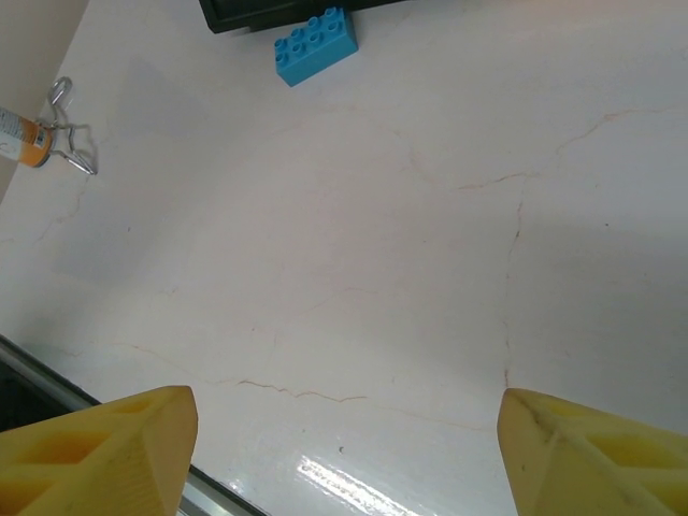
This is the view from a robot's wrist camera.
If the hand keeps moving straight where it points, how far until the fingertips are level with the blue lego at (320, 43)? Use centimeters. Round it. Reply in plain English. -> The gripper's remaining advance to be level with the blue lego at (320, 43) is 28 centimeters.
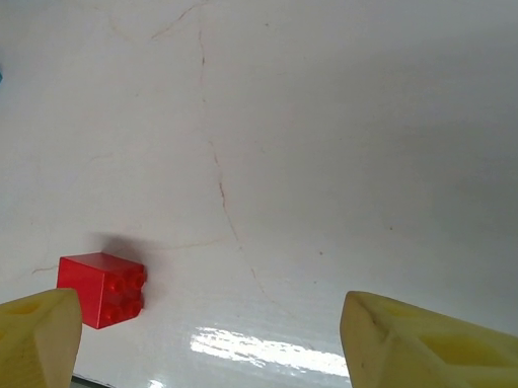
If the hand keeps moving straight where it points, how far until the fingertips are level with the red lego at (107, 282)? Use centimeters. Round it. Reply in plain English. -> The gripper's remaining advance to be level with the red lego at (107, 282) is 9 centimeters.
